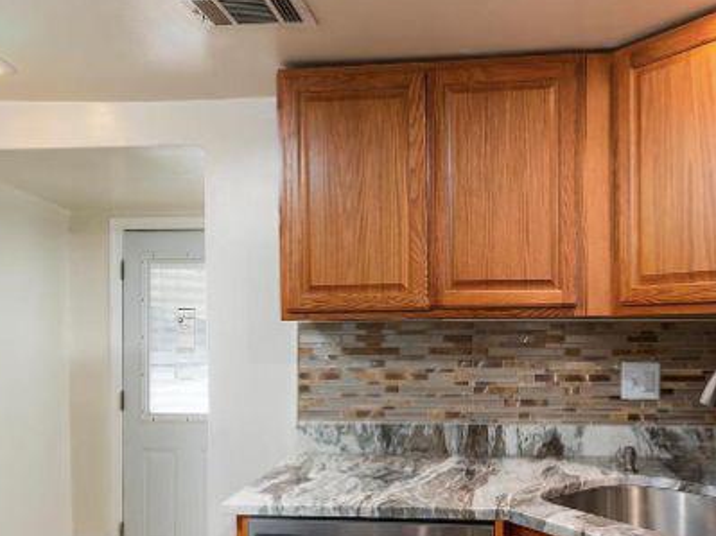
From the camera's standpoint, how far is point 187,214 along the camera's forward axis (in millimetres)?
3977

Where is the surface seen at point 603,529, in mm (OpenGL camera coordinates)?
(563, -600, -1445)

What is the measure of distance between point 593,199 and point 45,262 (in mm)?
3104

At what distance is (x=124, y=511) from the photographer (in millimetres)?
3920

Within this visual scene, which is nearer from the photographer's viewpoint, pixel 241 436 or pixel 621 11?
pixel 621 11

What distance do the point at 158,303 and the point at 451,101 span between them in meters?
2.54

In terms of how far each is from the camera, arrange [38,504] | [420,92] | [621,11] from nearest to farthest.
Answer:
1. [621,11]
2. [420,92]
3. [38,504]

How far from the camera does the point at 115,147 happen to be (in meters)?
2.58

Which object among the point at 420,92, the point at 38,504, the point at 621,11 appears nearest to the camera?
the point at 621,11

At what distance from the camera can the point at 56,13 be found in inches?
73.2

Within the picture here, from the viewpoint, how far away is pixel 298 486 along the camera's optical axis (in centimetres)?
193

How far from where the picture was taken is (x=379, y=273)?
2.09m

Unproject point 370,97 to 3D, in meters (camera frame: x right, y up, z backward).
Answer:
(0.04, 0.55, -2.13)

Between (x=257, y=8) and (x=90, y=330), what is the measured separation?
2.80 m

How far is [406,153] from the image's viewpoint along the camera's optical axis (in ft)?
6.87

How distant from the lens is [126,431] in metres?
3.97

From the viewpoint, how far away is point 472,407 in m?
2.33

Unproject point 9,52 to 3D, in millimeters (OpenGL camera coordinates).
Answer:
(-1064, 658, -2119)

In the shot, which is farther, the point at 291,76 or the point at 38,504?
the point at 38,504

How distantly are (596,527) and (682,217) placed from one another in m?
0.88

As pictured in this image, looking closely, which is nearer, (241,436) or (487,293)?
(487,293)

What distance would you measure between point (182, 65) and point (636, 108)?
1.43 m

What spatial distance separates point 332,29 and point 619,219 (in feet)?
3.34
